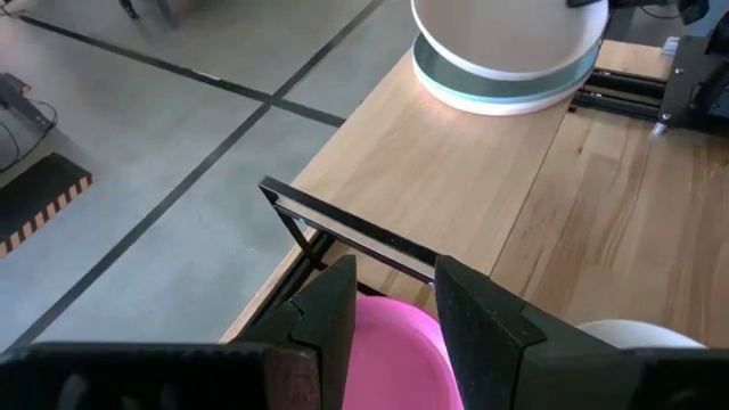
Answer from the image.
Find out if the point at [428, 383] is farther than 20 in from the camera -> no
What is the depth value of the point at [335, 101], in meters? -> approx. 2.059 m
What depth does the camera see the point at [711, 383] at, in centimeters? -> approx. 3.7 cm
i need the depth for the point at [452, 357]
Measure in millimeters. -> approx. 89 mm
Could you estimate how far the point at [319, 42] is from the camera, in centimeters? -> approx. 245.4 cm
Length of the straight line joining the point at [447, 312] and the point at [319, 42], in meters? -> approx. 2.642 m
